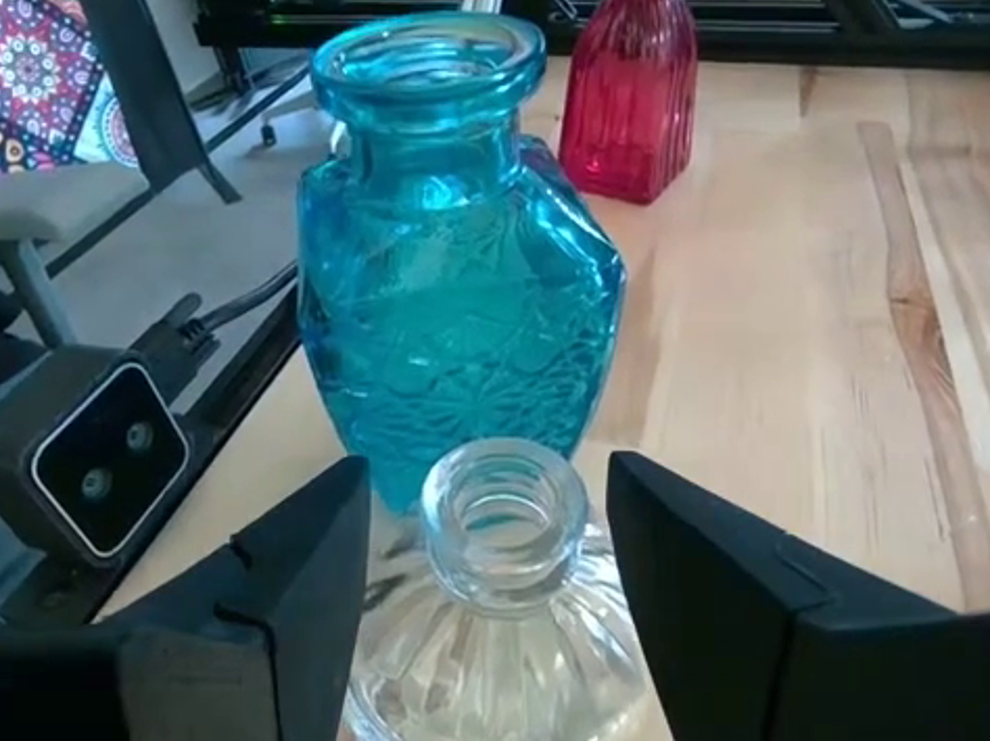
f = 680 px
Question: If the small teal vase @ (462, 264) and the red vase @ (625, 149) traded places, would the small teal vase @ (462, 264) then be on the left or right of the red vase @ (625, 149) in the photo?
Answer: right

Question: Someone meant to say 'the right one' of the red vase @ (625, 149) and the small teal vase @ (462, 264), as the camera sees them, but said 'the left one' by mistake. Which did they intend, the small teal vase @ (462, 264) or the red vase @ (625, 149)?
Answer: the red vase

